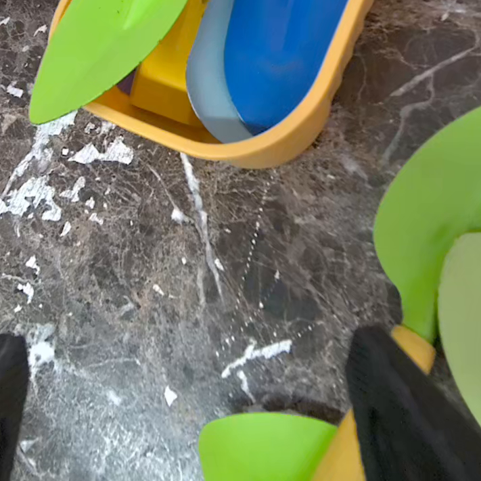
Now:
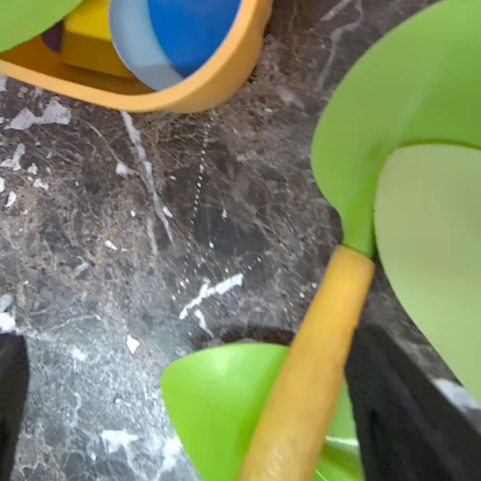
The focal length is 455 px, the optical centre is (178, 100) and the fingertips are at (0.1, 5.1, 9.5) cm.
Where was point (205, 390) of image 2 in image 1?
[244, 459]
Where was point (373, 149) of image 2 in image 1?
[439, 231]
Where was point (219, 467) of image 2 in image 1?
out of view
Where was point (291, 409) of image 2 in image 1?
out of view
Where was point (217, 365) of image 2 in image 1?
[257, 433]
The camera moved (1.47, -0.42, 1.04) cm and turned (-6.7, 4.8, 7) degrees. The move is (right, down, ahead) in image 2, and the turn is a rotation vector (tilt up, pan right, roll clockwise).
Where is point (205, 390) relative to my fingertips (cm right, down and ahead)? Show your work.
In image 1: (244, 459)
Lens distortion: small, but non-square pixels can throw off triangulation
Depth by eye ≈ 20.0 cm
Right of the camera ≈ 1.2 cm
Down from the camera ≈ 11.9 cm
Offset = (right, down, depth) - fingertips = (1.2, 11.9, 20.0) - (0.1, 5.1, 9.5) = (1.1, 6.8, 10.5) cm
Would the fingertips close on that exact spot? no
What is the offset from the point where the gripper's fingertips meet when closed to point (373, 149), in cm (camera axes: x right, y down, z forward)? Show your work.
In image 1: (439, 231)
Lens distortion: small
Without the rotation = (439, 231) rotated by (6.7, -4.8, -7) degrees = (395, 143)
Parallax in x = 395 - 373 = 22 px
Pixels from centre = 395 - 178 = 217 px
Depth = (focal length * move right - pixels from centre * move ahead) / parallax = (455 * 1.47 - 217 * 1.04) / 22 = (668.85 - 225.68) / 22 = 443.17 / 22 = 20.1 cm
Right of the camera ≈ 8.6 cm
Down from the camera ≈ 2.0 cm
Offset = (right, down, depth) - fingertips = (8.6, 2.0, 20.1) - (0.1, 5.1, 9.5) = (8.5, -3.1, 10.6) cm
Would the fingertips close on that exact spot? no
